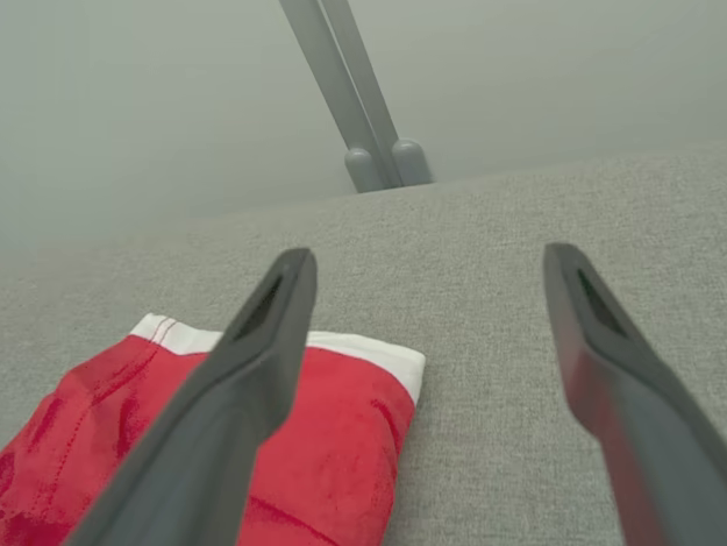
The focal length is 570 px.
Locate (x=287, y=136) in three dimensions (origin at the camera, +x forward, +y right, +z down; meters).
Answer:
(0.767, -0.101, -0.182)

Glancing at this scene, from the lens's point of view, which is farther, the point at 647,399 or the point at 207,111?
the point at 207,111

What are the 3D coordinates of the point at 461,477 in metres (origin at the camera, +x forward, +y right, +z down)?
(0.233, 0.039, 0.081)

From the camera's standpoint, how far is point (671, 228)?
28.7 cm

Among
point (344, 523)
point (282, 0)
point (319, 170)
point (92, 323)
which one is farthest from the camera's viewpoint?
point (319, 170)

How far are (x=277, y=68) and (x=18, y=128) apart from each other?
44.9 cm

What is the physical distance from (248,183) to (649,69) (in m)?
0.550

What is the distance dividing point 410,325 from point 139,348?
0.135 metres

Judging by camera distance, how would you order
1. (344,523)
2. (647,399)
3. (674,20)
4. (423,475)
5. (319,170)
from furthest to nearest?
(319,170) → (674,20) → (423,475) → (344,523) → (647,399)

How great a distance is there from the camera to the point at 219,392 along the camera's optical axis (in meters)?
0.079

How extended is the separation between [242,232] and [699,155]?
32.0cm

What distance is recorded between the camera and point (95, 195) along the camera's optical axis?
3.068ft

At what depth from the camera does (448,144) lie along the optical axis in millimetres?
713

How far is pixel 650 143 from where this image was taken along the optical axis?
0.636 meters

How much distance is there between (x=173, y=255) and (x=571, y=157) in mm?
473

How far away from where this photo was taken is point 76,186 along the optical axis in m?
0.934

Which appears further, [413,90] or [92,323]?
[413,90]

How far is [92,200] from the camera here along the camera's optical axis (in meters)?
0.949

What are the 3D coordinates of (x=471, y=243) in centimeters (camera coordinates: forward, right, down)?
(33.6, 6.4, -1.7)

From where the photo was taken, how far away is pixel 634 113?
24.30 inches

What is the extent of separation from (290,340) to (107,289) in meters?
0.394

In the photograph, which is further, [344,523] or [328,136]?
[328,136]

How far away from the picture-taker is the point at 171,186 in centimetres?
88.3
